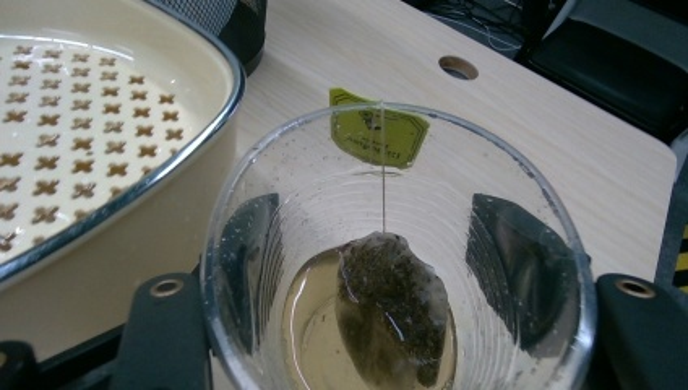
how far between the point at (174, 164) and the dish at (98, 122) -> around 0.059 m
Estimate the camera's range to the point at (200, 78). -> around 0.150 m
how far away is the dish at (98, 122) from the camera in this shot -> around 0.139 m
How far away does the point at (291, 98) sit from the point where this was shot? -> around 0.331 m
Okay, the point at (662, 46) versus the point at (106, 153): which one's closer to the camera? -> the point at (106, 153)
which one closer to camera, the point at (174, 164) or the point at (333, 52)? -> the point at (174, 164)
